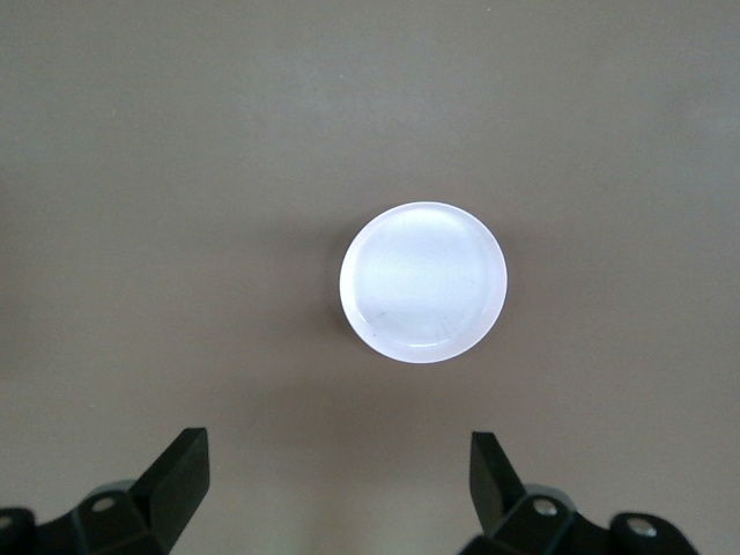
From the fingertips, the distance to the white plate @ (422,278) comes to 36 centimetres.
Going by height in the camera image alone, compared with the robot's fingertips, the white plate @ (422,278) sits higher.
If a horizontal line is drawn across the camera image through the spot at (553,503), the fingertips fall above it.
